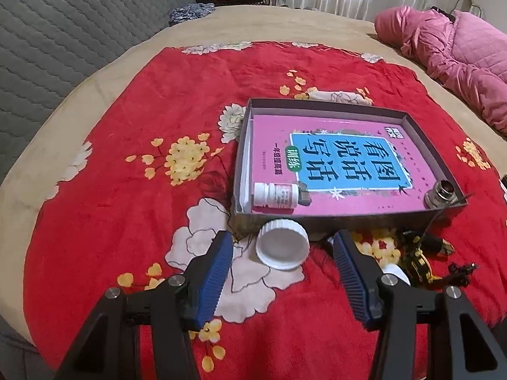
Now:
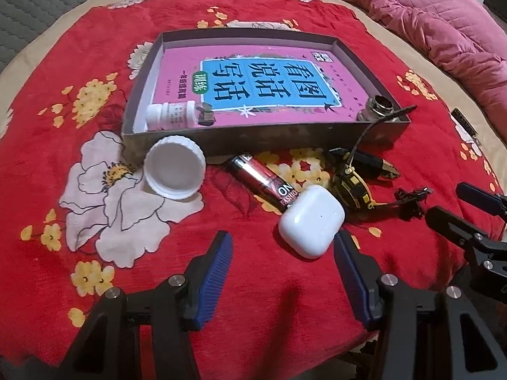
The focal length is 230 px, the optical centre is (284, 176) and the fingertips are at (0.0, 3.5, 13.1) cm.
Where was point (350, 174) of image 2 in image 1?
[419, 256]
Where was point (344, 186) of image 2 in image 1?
[412, 265]
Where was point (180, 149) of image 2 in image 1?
[291, 233]
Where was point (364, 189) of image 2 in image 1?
[427, 268]
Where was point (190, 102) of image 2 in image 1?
[294, 186]
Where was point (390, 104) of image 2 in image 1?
[452, 188]
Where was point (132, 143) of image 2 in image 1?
[242, 218]
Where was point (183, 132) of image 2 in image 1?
[293, 217]
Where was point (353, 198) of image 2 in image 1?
[418, 273]
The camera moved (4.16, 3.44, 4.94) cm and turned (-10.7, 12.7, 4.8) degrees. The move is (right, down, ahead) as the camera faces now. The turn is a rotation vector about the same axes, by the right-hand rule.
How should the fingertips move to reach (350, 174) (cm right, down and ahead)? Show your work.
In image 1: (419, 256)
Lens distortion: too large to triangulate
Estimated depth ≈ 18.8 cm
Right of the camera ≈ 5.6 cm
Down from the camera ≈ -0.2 cm
Offset = (right, down, depth) - fingertips = (5.6, -0.2, 18.8) - (0.0, 3.5, 13.1) = (5.6, -3.7, 5.7) cm
Between the fingers? no
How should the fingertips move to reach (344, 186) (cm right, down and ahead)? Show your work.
In image 1: (412, 265)
Lens distortion: too large to triangulate
Estimated depth ≈ 19.2 cm
Right of the camera = (x - centre x) * depth / focal length = (344 - 284) * 19.2 / 230 = 5.0 cm
Down from the camera = (y - centre y) * depth / focal length = (186 - 176) * 19.2 / 230 = 0.8 cm
Offset = (right, down, depth) - fingertips = (5.0, 0.8, 19.2) - (0.0, 3.5, 13.1) = (5.0, -2.7, 6.1) cm
Between the fingers? no
